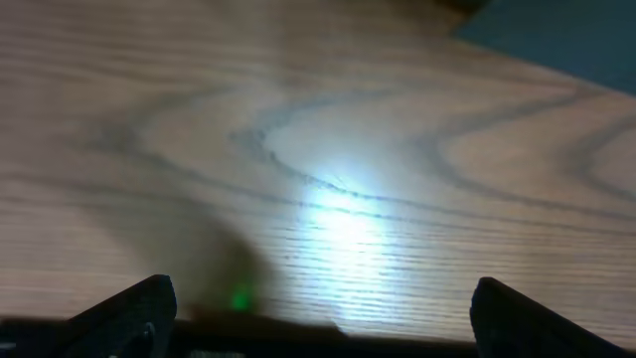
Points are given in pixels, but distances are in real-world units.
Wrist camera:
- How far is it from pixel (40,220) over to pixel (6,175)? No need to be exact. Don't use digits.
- thirty-nine millimetres
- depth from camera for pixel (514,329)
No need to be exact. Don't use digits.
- seventy-four millimetres
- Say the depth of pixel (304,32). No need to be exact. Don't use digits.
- one hundred eighty-four millimetres
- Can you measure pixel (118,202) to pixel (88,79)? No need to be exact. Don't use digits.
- eighty-six millimetres
